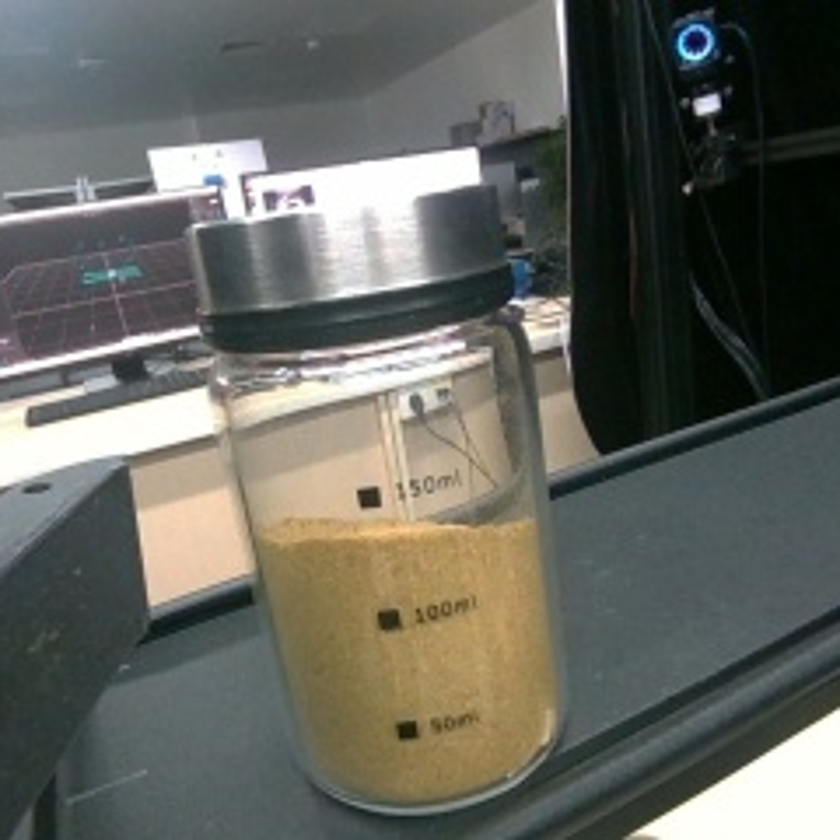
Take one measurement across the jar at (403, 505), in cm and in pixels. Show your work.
Physical size ≈ 4.9 cm
Opposite edges: (251, 527), (542, 486)
Size in pixels = √((542 - 251)² + (527 - 486)²) = 294 px
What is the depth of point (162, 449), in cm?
137.8
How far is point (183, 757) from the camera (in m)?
0.155
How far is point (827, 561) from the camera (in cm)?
19.3
